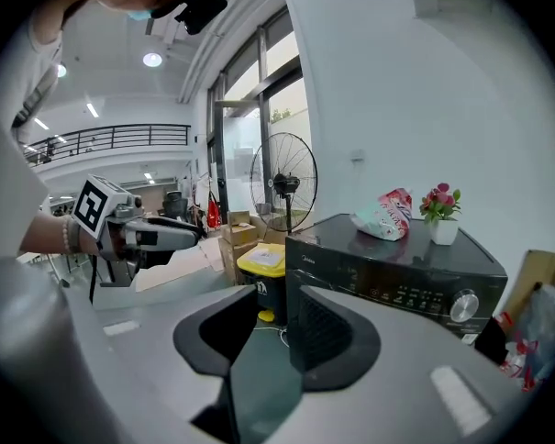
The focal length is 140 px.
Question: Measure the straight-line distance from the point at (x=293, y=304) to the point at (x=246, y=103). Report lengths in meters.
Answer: 2.40 m

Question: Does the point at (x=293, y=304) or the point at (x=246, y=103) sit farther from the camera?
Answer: the point at (x=246, y=103)

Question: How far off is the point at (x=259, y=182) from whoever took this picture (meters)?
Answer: 1.98 m

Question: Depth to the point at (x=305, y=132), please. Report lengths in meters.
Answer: 1.38 m

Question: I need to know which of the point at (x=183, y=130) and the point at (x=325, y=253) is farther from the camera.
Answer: the point at (x=183, y=130)

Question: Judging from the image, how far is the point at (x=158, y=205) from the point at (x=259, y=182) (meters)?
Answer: 5.19 m

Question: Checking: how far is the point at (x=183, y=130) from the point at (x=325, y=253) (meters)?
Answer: 5.26 m

